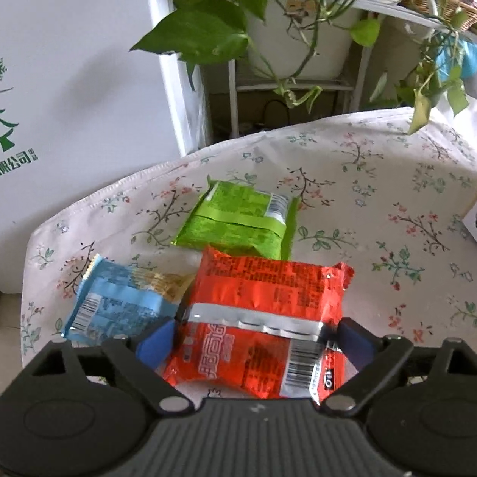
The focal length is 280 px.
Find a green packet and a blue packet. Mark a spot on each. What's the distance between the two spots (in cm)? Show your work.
Green packet: at (238, 219), depth: about 19.9 cm
Blue packet: at (118, 300), depth: about 15.8 cm
Offset in the image plane: about 8.9 cm
Depth offset = 19.9 - 15.8 = 4.1 cm
Distance = sqrt(offset in the image plane^2 + depth offset^2) = sqrt(8.9^2 + 4.1^2) = 9.8 cm
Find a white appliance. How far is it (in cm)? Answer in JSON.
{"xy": [61, 113], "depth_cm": 18.0}
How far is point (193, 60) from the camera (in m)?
0.135
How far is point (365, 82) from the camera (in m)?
0.423
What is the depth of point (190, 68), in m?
0.272
